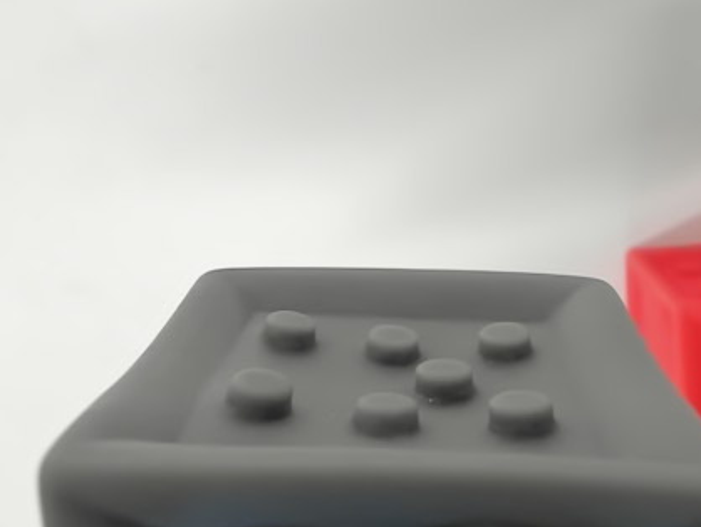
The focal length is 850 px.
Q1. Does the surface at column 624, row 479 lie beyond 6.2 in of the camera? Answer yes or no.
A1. No

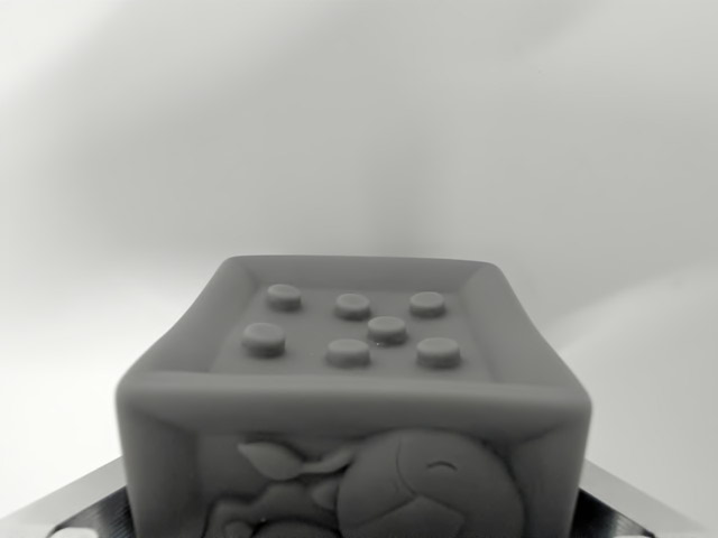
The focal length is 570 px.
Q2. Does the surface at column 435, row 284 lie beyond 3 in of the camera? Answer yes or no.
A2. Yes

